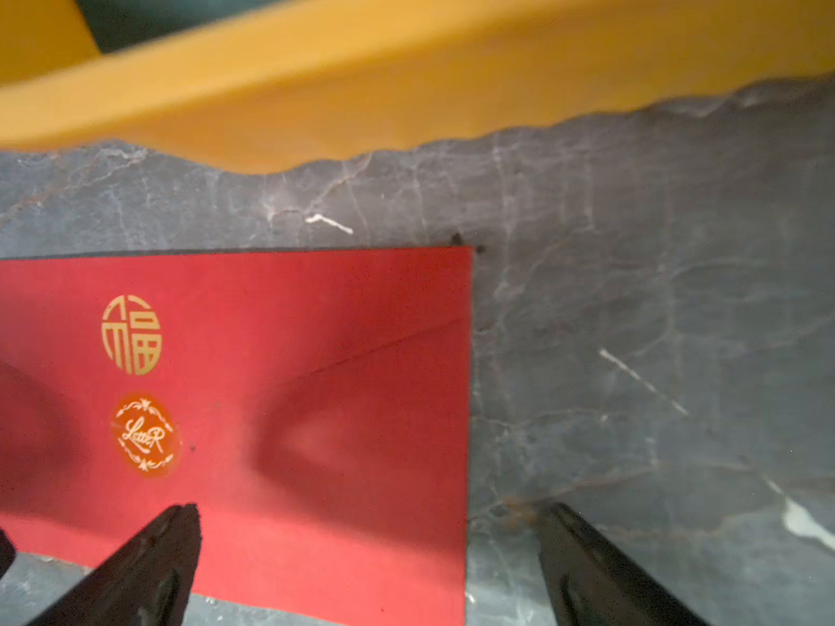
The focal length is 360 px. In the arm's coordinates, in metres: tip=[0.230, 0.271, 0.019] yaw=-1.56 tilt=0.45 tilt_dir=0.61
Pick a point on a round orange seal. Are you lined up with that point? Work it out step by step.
Round orange seal: pixel (145, 430)
Going straight down, the gripper lands at: (381, 496)
Offset right in the picture ≈ -0.084 m
Offset up in the picture ≈ 0.011 m
Picture right, in the arm's axes = (cos(yaw), sin(yaw)) = (cos(-1.56), sin(-1.56)) = (0.011, -1.000)
Picture up, in the arm's axes = (-sin(yaw), cos(yaw)) = (1.000, 0.011)
Move = offset right × picture right + offset up × picture up = -0.084 × (0.011, -1.000) + 0.011 × (1.000, 0.011) = (0.010, 0.084) m
New position = tip + move = (0.230, 0.271) + (0.010, 0.084) = (0.240, 0.355) m
Length of the move = √(0.010² + 0.084²) = 0.085 m
Lined up (within 0.02 m)? 0.085 ≥ 0.02, so no
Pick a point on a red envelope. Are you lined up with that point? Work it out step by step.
Red envelope: pixel (255, 385)
Going straight down, the gripper lands at: (381, 496)
Offset right in the picture ≈ -0.040 m
Offset up in the picture ≈ 0.028 m
Picture right, in the arm's axes = (cos(yaw), sin(yaw)) = (cos(-1.56), sin(-1.56)) = (0.011, -1.000)
Picture up, in the arm's axes = (-sin(yaw), cos(yaw)) = (1.000, 0.011)
Move = offset right × picture right + offset up × picture up = -0.040 × (0.011, -1.000) + 0.028 × (1.000, 0.011) = (0.028, 0.040) m
New position = tip + move = (0.230, 0.271) + (0.028, 0.040) = (0.258, 0.311) m
Length of the move = √(0.028² + 0.040²) = 0.049 m
Lined up (within 0.02 m)? 0.049 ≥ 0.02, so no
